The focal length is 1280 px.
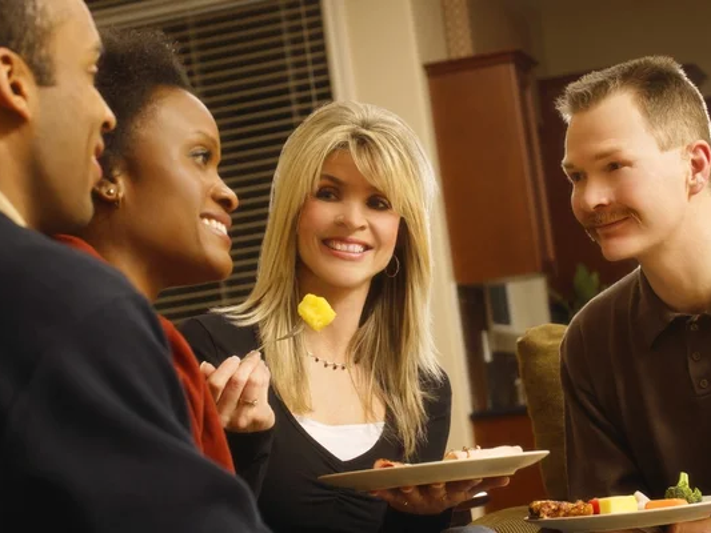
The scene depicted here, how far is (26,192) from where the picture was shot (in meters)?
1.17

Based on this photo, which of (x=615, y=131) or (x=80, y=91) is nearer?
(x=80, y=91)

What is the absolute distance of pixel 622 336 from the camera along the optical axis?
8.64ft

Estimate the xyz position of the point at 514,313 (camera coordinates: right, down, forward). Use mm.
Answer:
(974, 291, 7829)

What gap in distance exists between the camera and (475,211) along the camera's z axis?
661 cm

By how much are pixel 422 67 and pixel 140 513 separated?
574cm

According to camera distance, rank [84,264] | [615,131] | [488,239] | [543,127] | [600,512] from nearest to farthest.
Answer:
[84,264] < [600,512] < [615,131] < [488,239] < [543,127]

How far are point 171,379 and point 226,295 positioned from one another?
5976 millimetres

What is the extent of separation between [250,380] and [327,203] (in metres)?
0.87

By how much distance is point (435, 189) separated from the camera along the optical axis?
3.00 metres

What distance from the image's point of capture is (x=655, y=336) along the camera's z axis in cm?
255

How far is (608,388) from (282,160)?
0.90 metres

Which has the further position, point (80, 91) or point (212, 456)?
point (212, 456)

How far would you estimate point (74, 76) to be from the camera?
1218 mm

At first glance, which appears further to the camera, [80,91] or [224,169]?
[224,169]

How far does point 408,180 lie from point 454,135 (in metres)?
3.84

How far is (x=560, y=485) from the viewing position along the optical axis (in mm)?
3260

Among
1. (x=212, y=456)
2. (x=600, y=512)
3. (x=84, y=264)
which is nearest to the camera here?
(x=84, y=264)

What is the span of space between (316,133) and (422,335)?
1.70ft

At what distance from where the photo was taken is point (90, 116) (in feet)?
4.00

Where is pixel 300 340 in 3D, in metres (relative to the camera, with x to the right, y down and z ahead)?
(-0.12, 0.17, 2.85)

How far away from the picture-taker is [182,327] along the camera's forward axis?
284cm

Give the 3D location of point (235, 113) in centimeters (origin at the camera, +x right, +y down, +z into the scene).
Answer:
(-67, -86, 717)
